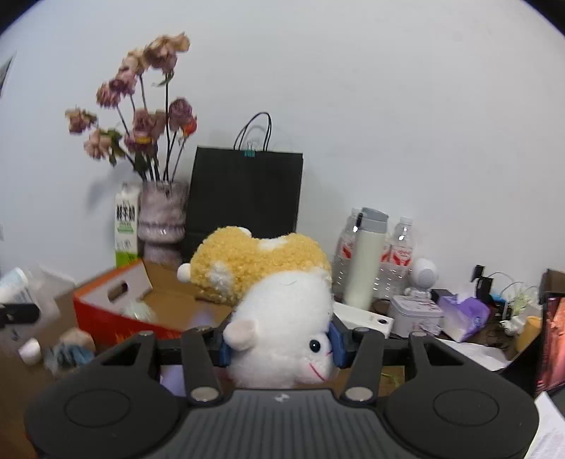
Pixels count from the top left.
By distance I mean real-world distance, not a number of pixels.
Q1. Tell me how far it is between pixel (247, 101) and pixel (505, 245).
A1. 87.6 cm

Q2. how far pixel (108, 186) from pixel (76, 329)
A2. 58.4 cm

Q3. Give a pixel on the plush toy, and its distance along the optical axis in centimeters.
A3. (279, 300), 11.7 cm

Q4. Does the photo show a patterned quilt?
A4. no

